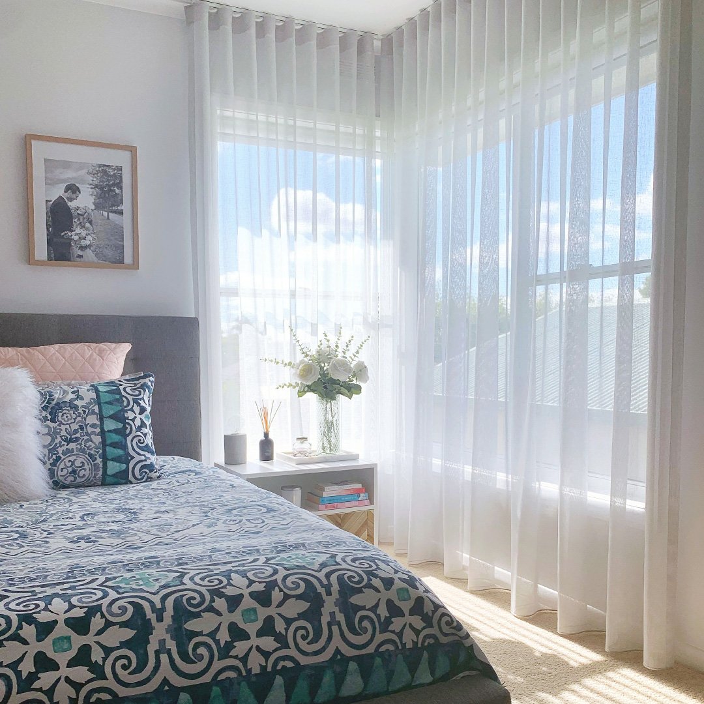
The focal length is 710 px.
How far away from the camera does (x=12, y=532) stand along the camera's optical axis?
1698 mm

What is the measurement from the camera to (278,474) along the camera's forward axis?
123 inches

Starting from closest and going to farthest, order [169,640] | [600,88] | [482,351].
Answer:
[169,640], [600,88], [482,351]

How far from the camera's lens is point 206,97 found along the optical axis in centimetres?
341

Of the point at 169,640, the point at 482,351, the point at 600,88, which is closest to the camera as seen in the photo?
the point at 169,640

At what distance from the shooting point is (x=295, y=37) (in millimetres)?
3643

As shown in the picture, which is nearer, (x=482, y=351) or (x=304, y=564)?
(x=304, y=564)

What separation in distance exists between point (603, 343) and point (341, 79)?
208 cm

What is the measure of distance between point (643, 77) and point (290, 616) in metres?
2.17

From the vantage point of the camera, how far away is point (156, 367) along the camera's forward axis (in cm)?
321

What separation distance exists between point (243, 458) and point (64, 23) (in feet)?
7.05

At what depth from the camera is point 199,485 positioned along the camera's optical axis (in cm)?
227

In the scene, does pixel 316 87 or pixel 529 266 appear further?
pixel 316 87

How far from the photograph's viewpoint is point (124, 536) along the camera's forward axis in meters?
1.66

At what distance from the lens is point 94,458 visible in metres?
2.31

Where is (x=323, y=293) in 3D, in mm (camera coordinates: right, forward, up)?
(-147, 3682, 307)

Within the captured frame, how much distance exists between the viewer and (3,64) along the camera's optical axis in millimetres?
3111

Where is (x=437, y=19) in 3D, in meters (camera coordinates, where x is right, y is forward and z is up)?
(0.41, 3.42, 1.60)

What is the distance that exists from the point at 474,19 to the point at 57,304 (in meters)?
2.27

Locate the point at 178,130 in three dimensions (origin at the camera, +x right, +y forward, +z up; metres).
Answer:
(-0.85, 3.46, 1.08)

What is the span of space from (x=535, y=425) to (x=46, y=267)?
2243 millimetres

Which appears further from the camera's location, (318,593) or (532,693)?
(532,693)

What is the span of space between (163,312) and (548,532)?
2.02 metres
